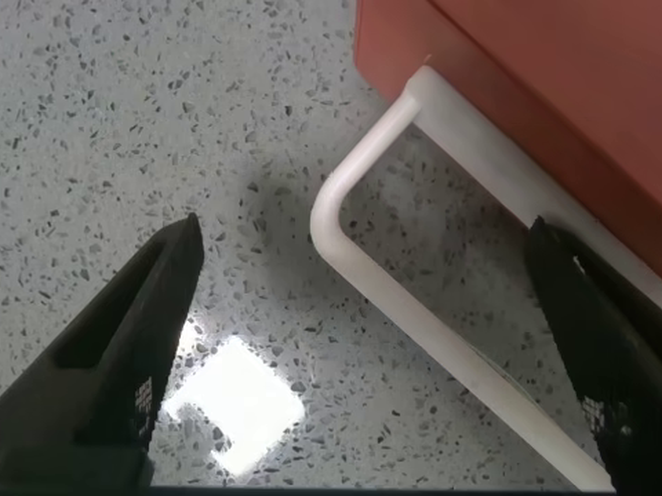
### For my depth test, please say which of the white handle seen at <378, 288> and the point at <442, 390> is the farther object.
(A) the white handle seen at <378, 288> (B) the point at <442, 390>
(B) the point at <442, 390>

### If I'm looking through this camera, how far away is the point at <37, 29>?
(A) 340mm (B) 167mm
(B) 167mm

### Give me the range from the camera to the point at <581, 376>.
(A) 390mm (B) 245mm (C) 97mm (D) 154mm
(C) 97mm

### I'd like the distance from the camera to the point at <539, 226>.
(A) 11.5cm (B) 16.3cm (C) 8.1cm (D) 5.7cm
(A) 11.5cm

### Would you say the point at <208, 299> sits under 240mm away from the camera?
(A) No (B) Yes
(B) Yes

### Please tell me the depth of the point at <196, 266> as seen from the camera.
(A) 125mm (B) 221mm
(A) 125mm

